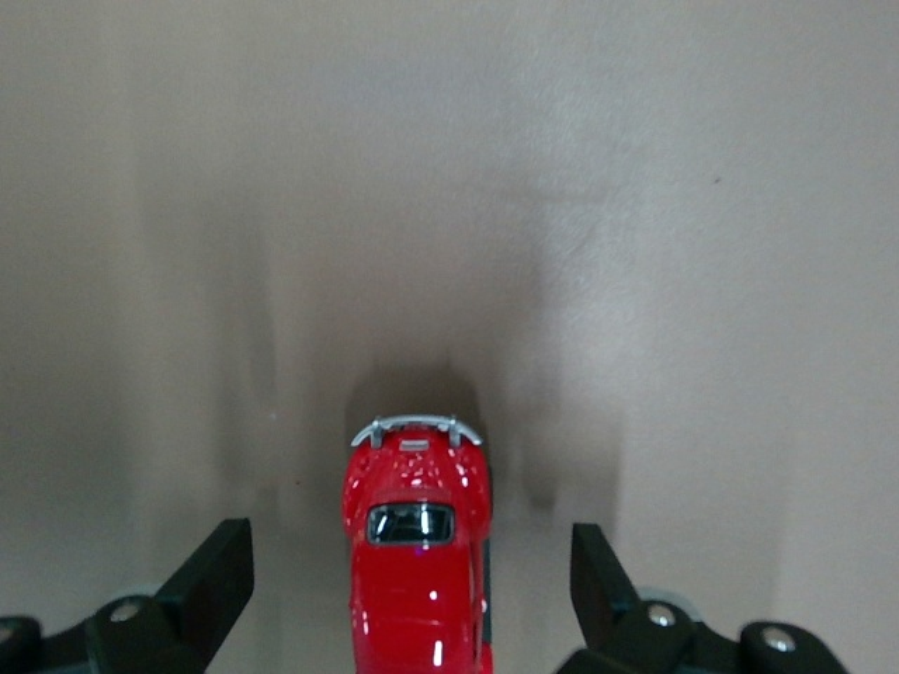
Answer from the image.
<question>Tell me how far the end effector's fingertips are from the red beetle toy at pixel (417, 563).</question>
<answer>0.9 in</answer>
